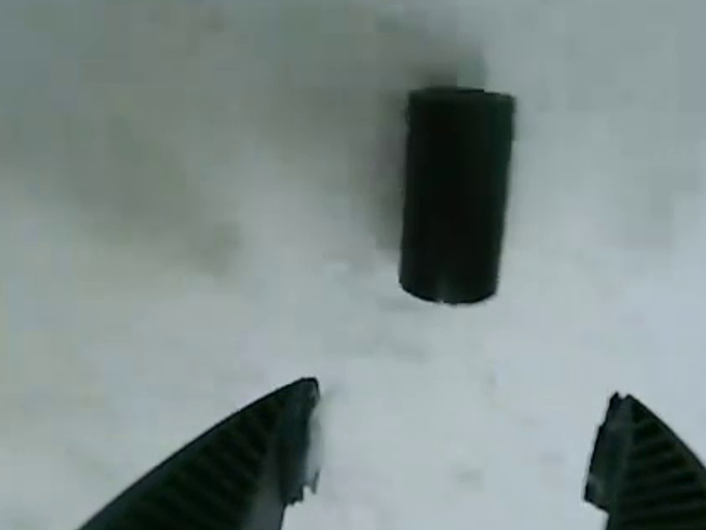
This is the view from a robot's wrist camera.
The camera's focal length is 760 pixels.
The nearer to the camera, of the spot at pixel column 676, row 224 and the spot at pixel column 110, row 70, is the spot at pixel column 110, row 70.
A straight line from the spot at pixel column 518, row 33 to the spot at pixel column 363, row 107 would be 33 millimetres long.
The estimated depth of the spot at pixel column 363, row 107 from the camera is 146 millimetres.
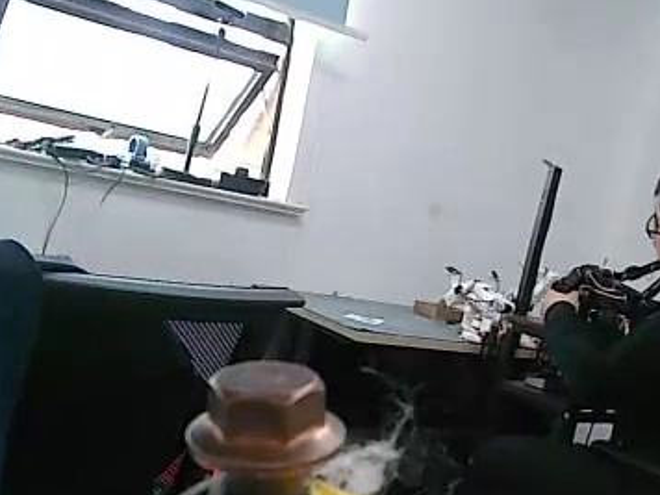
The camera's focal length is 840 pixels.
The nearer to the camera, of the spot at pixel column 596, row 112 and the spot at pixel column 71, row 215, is the spot at pixel column 71, row 215.
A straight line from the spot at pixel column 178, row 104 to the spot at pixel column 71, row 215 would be 411 millimetres long.
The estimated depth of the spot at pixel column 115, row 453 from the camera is 732 millimetres.
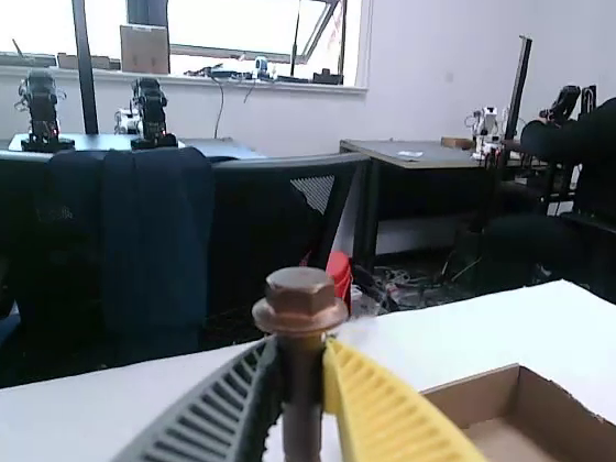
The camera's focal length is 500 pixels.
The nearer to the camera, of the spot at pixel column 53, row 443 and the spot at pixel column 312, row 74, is the spot at pixel column 53, row 443.
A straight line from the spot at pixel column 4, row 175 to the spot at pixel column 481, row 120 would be 2123 millimetres long.
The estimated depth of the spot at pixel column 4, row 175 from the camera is 539 millimetres.
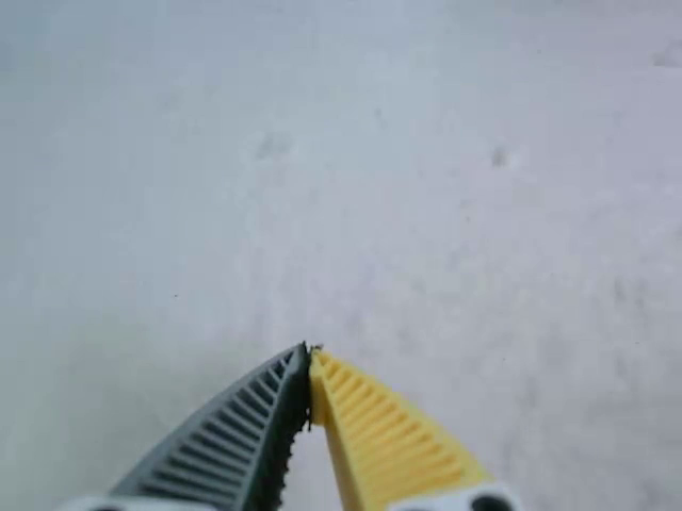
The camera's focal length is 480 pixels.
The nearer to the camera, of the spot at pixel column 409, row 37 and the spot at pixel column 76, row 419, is the spot at pixel column 76, row 419.
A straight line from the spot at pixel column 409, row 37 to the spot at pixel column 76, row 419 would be 329 millimetres long.
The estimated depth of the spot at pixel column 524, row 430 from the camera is 183 millimetres.
